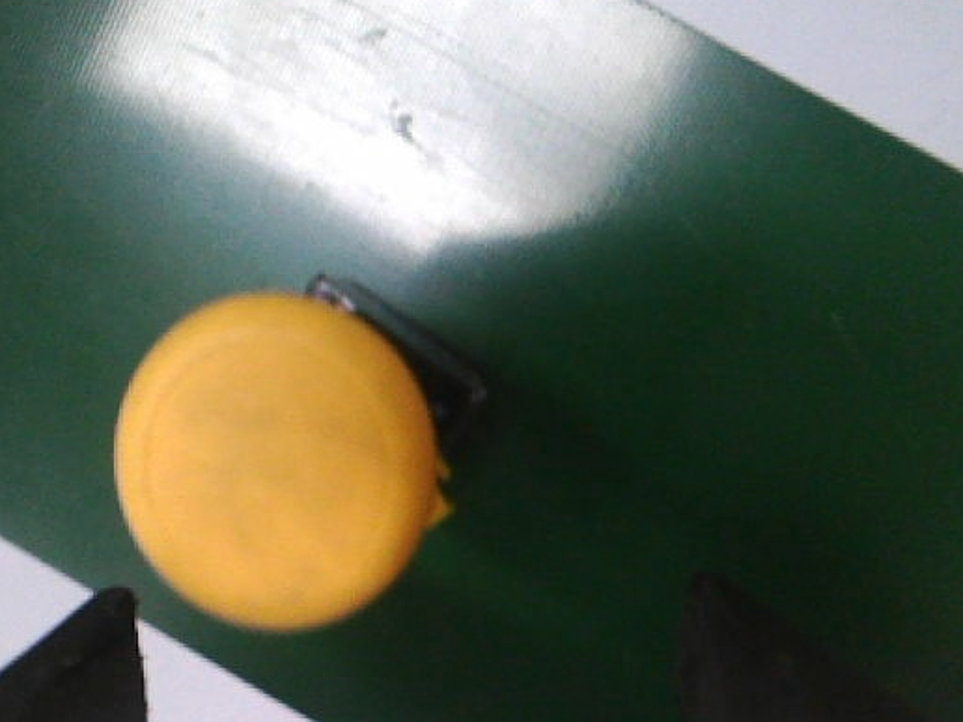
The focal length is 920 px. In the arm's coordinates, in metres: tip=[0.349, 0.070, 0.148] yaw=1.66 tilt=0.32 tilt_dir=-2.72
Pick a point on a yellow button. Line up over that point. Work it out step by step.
Yellow button: pixel (277, 452)
Going straight down, the gripper lands at: (461, 546)
Error right in the image ~ -0.016 m
Error up in the image ~ 0.028 m
Image right, in the arm's axes = (cos(yaw), sin(yaw)) = (cos(1.66), sin(1.66)) = (-0.089, 0.996)
Image up, in the arm's axes = (-sin(yaw), cos(yaw)) = (-0.996, -0.089)
Move = error right * image right + error up * image up = -0.016 * (-0.089, 0.996) + 0.028 * (-0.996, -0.089) = (-0.026, -0.018) m
Target = tip + move = (0.349, 0.070) + (-0.026, -0.018) = (0.323, 0.052) m
Length of the move = sqrt((-0.026)**2 + (-0.018)**2) = 0.032 m
Lined up already (within 0.02 m)? 0.032 >= 0.02, so no
